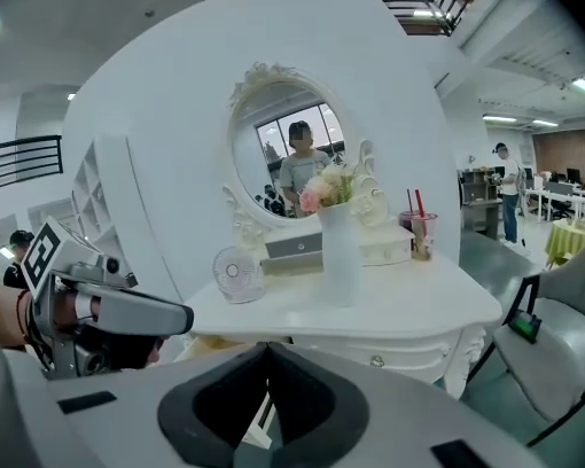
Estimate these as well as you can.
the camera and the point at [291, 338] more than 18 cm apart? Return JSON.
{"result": true}
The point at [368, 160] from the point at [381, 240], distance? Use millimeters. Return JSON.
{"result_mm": 288}
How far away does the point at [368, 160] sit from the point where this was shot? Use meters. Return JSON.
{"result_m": 0.595}
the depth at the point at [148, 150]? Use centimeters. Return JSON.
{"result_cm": 84.1}
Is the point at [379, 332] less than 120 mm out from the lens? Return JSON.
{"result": false}
